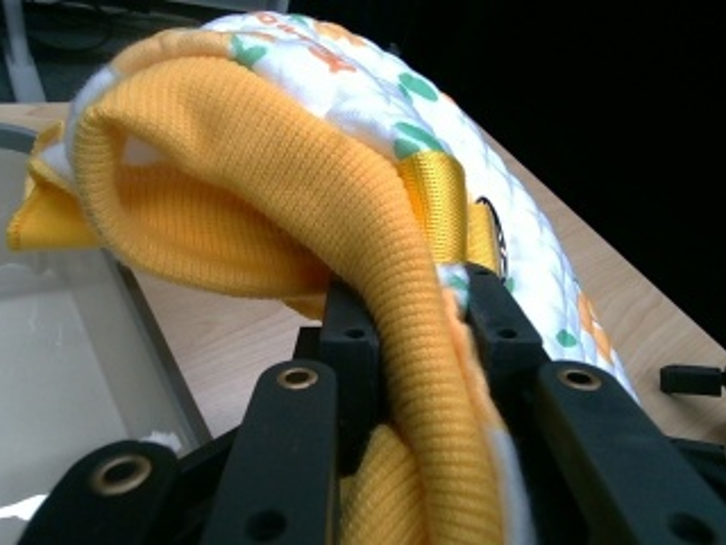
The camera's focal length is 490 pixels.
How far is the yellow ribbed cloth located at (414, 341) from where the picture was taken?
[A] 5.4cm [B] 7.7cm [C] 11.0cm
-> B
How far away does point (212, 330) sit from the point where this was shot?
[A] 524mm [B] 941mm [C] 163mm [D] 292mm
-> D
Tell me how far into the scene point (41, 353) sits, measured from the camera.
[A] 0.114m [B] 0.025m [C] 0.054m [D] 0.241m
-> D
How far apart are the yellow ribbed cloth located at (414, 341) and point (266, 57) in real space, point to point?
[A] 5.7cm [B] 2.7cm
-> A
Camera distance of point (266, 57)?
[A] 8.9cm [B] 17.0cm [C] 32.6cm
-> A
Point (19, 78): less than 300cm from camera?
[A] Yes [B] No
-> A
